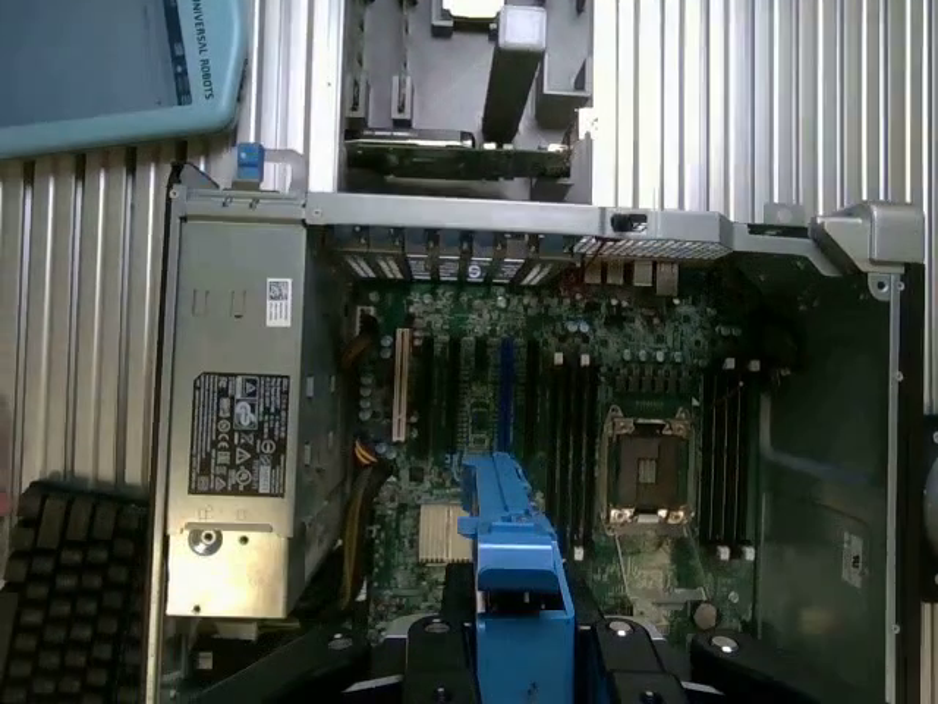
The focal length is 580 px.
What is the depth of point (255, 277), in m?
0.305
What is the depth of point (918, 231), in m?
0.320
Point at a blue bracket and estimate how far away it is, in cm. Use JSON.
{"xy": [522, 644], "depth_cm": 10.2}
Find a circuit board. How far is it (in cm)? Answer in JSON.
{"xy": [545, 377], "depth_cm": 45.8}
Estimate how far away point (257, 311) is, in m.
0.305
